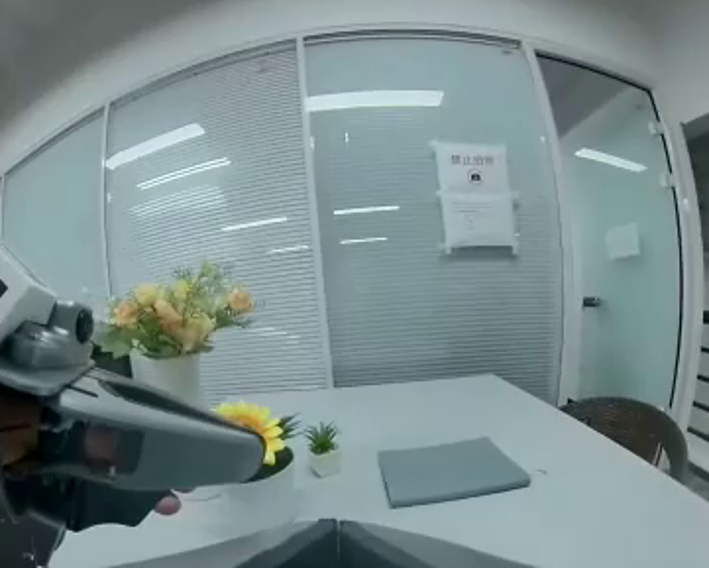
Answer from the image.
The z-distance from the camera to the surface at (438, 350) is 1210 mm.
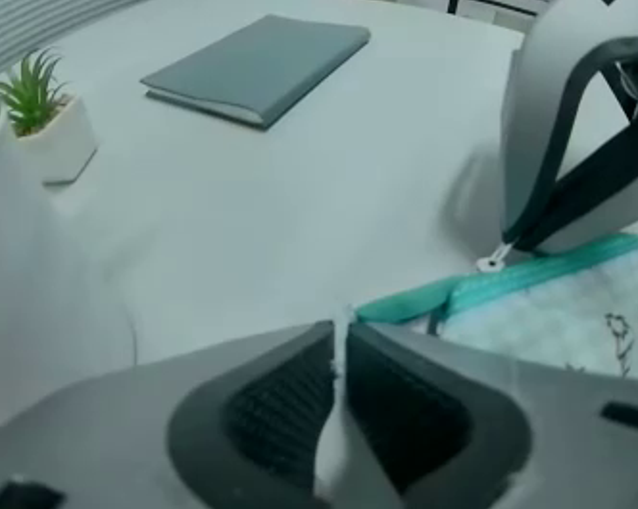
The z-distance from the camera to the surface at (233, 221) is 148 mm.
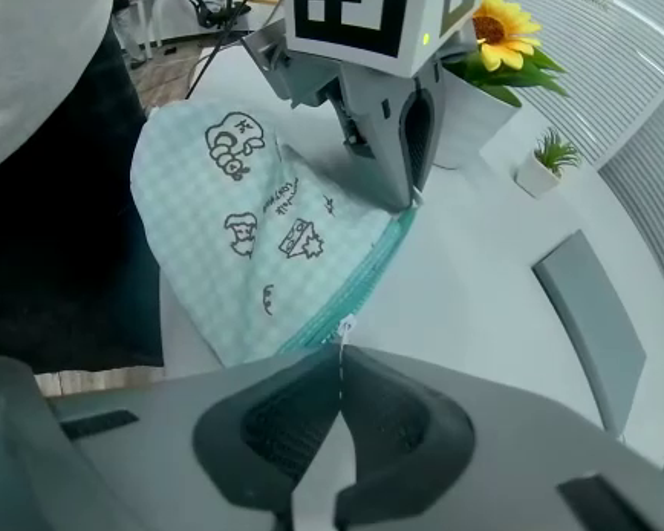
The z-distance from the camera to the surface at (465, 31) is 70 mm.
